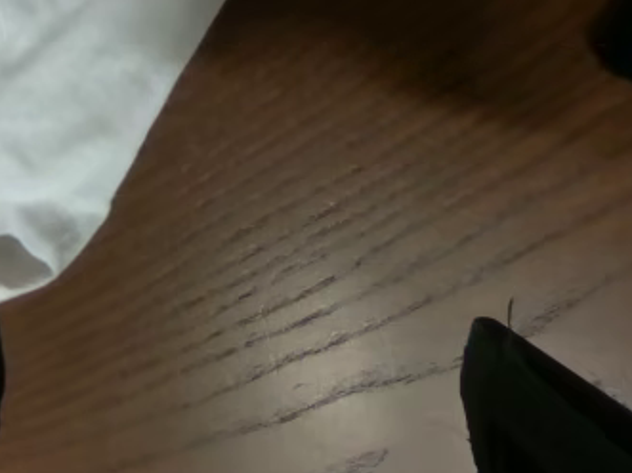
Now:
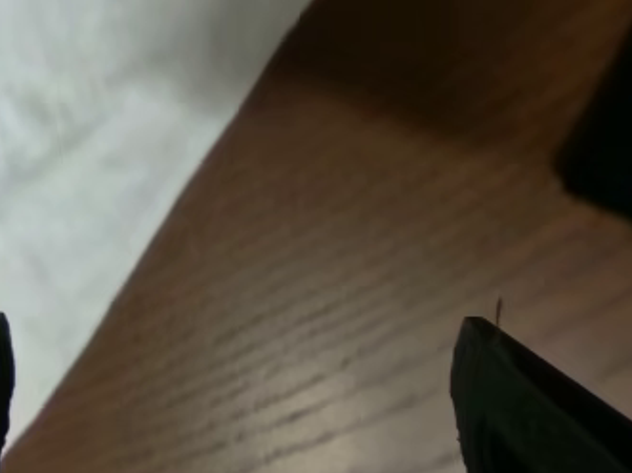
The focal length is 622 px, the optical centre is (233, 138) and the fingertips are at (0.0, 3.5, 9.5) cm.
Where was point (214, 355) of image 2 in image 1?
[219, 259]
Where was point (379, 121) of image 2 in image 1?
out of view
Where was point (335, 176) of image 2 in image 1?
[344, 61]
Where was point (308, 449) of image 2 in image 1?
[321, 351]
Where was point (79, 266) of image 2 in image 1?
[73, 162]
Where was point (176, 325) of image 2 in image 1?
[178, 230]
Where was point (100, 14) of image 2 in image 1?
out of view
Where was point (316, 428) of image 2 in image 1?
[328, 330]
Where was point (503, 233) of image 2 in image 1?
[532, 115]
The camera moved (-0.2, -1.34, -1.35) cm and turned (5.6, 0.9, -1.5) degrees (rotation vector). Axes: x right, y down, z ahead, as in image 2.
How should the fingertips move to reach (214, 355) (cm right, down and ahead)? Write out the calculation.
Match in image 1: (219, 259)
Lens distortion: small
Corrected for the turn = (219, 259) rotated by (-5.6, -0.9, 1.5) degrees = (205, 323)
Shift in y = 323 - 355 = -32 px
Pixels from centre = 323 - 138 = 185 px
Depth = (focal length · move down - pixels from centre · move ahead) / shift = (622 · (-1.34) - 185 · (-1.35)) / (-32) = (-833.48 - (-249.75)) / (-32) = -583.73 / (-32) = 18.2 cm
Right of the camera = (x - centre x) · depth / focal length = (214 - 233) · 18.2 / 622 = -0.6 cm
Down from the camera = (y - centre y) · depth / focal length = (355 - 138) · 18.2 / 622 = 6.3 cm
From the fingertips = (right, down, depth) - fingertips = (-0.6, 6.3, 18.2) - (0.0, 3.5, 9.5) = (-0.6, 2.8, 8.7) cm
Would closing now pinch that exact spot? no
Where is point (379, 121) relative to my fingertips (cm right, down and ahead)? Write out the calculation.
Match in image 1: out of view, so can't triangulate
Estimated depth ≈ 15.9 cm
Right of the camera = (x - centre x) · depth / focal length = (379 - 233) · 15.9 / 622 = 3.7 cm
Down from the camera = (y - centre y) · depth / focal length = (121 - 138) · 15.9 / 622 = -0.4 cm
From the fingertips = (right, down, depth) - fingertips = (3.7, -0.4, 15.9) - (0.0, 3.5, 9.5) = (3.7, -3.9, 6.4) cm
Would closing now pinch that exact spot? no
